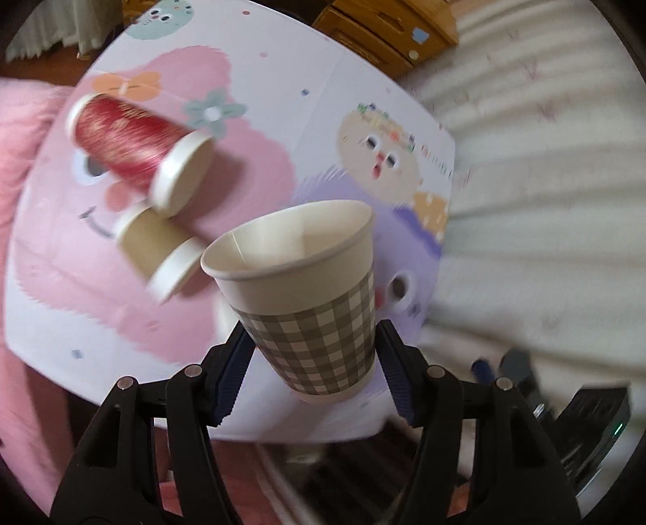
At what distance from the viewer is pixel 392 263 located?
1.312ft

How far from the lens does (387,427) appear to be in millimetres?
439

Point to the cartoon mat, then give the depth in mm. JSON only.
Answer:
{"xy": [283, 81], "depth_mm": 302}

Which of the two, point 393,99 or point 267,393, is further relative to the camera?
point 393,99

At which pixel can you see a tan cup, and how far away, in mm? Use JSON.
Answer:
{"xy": [160, 253], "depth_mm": 179}

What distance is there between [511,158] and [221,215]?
593mm

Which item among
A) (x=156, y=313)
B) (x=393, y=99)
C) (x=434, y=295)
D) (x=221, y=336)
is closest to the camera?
(x=156, y=313)

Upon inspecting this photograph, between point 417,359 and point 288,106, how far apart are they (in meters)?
0.350

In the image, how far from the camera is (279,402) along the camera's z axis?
31.2 cm

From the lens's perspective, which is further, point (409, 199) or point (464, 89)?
point (464, 89)

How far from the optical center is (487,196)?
0.449 metres

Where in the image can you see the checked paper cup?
[301, 291]

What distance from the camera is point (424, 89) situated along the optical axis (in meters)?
0.712

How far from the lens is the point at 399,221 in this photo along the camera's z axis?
406 millimetres

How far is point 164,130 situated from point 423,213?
1.421 ft

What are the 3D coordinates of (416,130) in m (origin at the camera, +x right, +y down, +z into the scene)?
(0.203, -0.263, 0.436)

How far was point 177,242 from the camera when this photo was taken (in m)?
0.189

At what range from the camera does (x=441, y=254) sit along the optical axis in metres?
0.512

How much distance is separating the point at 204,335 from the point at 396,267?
0.312 m

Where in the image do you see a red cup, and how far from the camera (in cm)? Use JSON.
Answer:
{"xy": [133, 141], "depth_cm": 14.9}

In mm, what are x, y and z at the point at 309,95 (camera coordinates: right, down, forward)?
(-14, -248, 323)
